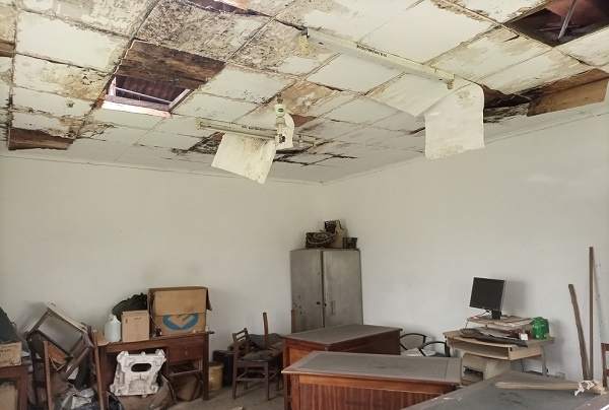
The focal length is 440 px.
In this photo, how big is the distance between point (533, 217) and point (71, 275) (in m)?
4.86

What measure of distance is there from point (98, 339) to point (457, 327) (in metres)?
3.75

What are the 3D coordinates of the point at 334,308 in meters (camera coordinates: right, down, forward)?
(0.40, 1.37, 5.88)

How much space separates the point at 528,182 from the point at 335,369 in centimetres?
281

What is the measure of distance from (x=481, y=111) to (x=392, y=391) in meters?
1.90

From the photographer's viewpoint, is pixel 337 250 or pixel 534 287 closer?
pixel 534 287

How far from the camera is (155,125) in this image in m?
3.88

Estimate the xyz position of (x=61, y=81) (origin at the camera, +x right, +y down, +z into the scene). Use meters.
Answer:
(-1.57, -0.80, 2.86)

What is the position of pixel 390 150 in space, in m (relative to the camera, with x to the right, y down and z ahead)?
(0.97, -0.62, 5.03)

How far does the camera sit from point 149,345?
185 inches

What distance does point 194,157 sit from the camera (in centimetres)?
514

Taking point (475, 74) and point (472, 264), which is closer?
point (475, 74)

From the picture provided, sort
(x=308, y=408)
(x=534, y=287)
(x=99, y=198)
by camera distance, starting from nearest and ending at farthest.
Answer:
1. (x=308, y=408)
2. (x=534, y=287)
3. (x=99, y=198)

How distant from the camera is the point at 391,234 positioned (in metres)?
5.80

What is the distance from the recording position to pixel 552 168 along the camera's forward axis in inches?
162

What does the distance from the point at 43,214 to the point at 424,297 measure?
14.5 ft

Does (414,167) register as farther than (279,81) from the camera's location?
Yes

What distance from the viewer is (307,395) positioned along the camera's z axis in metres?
2.73

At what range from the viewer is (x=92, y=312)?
16.3ft

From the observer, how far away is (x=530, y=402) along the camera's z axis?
6.41ft

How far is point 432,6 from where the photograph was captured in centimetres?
209

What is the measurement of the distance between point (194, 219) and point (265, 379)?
219cm

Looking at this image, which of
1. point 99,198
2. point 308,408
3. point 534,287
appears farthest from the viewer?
point 99,198
